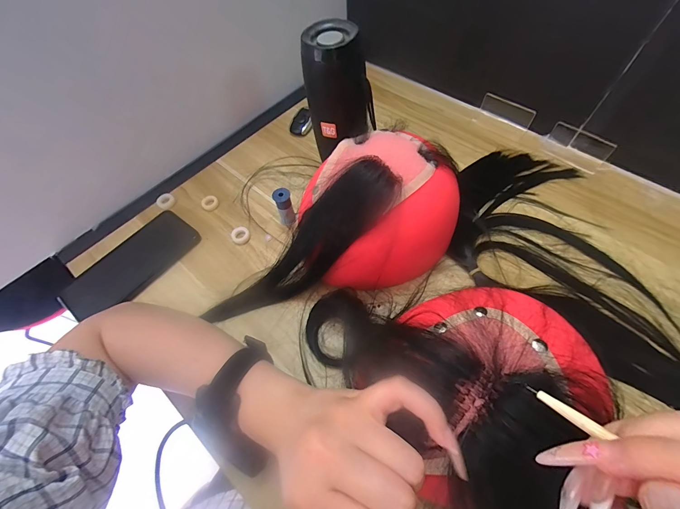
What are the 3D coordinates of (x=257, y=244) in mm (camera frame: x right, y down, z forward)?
(-108, -13, 400)

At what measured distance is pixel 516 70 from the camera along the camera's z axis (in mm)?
537

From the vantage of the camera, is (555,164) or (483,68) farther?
(483,68)

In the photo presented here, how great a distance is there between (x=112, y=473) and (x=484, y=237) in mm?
420

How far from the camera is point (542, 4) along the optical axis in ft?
1.58

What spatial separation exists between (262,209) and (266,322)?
170mm

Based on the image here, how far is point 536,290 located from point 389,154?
227 millimetres

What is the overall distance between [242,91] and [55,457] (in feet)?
1.54

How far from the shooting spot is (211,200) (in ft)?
1.43

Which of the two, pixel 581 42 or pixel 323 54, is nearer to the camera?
pixel 323 54

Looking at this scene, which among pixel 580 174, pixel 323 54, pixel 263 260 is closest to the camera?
pixel 323 54

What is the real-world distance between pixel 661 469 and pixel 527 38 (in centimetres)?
63.3

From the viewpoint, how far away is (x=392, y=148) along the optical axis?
11.76 inches

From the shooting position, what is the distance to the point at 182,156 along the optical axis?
0.45 meters

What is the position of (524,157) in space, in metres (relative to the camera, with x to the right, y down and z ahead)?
(0.274, -0.144, 0.454)

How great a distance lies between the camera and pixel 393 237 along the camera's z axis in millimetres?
287

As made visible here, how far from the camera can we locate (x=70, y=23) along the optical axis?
156 millimetres

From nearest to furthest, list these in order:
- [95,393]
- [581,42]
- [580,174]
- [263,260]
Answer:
[95,393]
[263,260]
[580,174]
[581,42]

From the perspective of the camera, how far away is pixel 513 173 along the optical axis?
1.432 feet

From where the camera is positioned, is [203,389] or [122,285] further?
[122,285]

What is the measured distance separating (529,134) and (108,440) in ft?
2.03

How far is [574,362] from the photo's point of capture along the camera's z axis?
0.19 m

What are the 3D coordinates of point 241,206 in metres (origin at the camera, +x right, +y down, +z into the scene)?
(-0.140, -0.068, 0.432)
